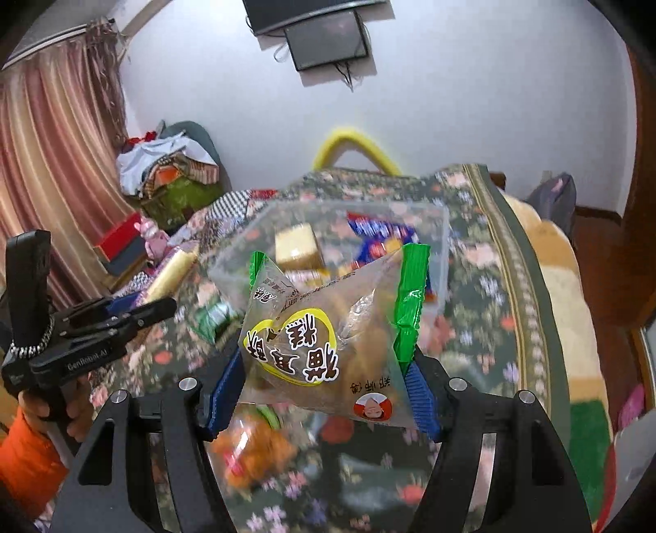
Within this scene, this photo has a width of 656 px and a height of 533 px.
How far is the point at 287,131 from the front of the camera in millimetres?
1353

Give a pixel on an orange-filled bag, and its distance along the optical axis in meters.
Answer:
[254,451], 0.152 meters

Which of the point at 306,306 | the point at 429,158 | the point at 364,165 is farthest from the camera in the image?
the point at 364,165

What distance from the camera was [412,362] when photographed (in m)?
0.087

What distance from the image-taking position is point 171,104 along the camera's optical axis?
4.350ft

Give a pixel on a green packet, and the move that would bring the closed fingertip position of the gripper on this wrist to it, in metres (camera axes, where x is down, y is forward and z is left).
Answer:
[213, 320], offset (0.025, 0.174, 0.139)

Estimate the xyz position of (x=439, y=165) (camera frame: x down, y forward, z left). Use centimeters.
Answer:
(-60.9, 124.2, -67.9)

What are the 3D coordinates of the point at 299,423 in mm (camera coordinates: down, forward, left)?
(133, 194, 19)

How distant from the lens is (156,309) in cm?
17.0

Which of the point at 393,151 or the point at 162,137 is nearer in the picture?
the point at 393,151

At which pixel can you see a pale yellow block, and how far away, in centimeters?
(297, 246), 33.2 centimeters

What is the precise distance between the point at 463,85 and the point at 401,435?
1.463m

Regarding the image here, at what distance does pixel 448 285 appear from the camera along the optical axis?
276mm

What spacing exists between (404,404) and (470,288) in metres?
0.227

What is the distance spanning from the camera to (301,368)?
0.299 ft

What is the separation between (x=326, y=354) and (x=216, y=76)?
1783 millimetres

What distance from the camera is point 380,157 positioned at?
1317mm

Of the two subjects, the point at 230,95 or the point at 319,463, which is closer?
the point at 319,463

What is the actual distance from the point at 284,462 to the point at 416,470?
0.353ft

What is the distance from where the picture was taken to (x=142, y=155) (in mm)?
1287
